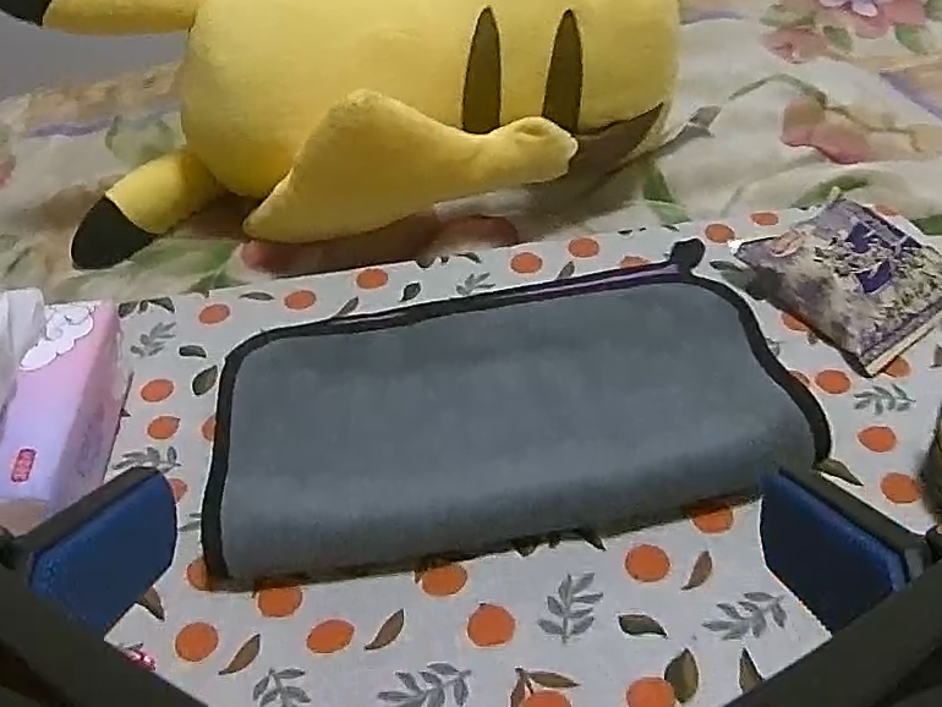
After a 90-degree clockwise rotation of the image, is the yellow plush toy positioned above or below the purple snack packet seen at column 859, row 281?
above
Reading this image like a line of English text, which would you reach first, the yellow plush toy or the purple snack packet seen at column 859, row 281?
the yellow plush toy
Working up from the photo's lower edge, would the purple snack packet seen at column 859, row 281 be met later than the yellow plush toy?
no
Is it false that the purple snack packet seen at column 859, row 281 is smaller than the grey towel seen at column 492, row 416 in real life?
no
